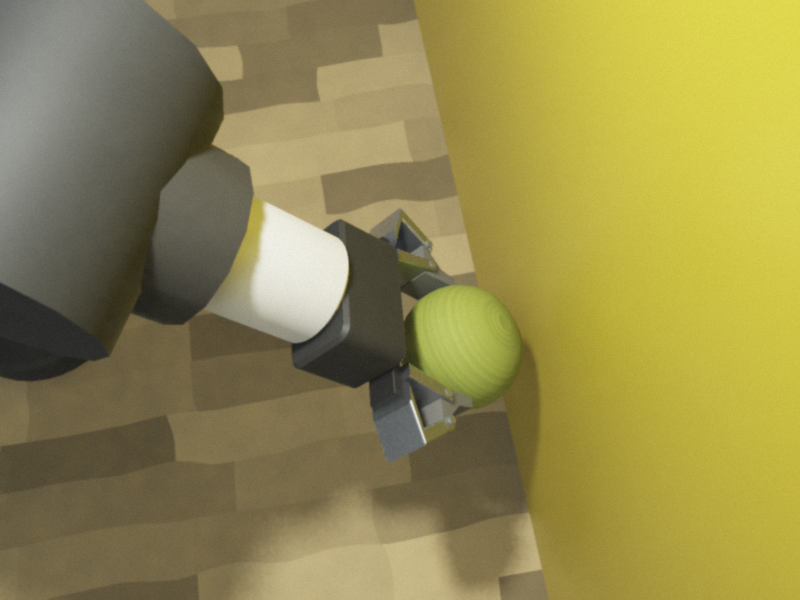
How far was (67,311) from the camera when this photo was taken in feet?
0.83

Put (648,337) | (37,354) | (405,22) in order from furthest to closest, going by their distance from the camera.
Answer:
(405,22), (37,354), (648,337)

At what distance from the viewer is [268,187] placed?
2.240 ft

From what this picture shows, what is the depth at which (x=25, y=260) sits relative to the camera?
241 millimetres

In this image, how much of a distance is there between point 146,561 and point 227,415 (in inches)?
4.71

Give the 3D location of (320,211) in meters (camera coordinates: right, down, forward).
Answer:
(-0.070, -0.078, 0.672)

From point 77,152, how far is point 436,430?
204 mm

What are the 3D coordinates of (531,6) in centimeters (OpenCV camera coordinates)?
(6.0, -13.5, 35.2)

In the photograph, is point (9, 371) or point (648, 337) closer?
point (648, 337)

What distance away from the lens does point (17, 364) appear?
0.58m

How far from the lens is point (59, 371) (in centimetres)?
60.7

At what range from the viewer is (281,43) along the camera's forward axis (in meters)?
0.74

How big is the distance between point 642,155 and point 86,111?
0.607 ft

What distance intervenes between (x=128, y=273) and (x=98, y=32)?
84 millimetres

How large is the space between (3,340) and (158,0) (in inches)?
14.97

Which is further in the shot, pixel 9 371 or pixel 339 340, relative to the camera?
pixel 9 371

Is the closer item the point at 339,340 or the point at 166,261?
the point at 166,261

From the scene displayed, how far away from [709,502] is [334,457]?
1.252 feet

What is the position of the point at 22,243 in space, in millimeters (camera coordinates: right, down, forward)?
(-118, -18, 240)

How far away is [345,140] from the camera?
70.1 centimetres

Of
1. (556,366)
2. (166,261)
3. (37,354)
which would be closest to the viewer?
(166,261)

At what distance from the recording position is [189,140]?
29.5 cm

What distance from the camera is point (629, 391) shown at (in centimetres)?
30.1
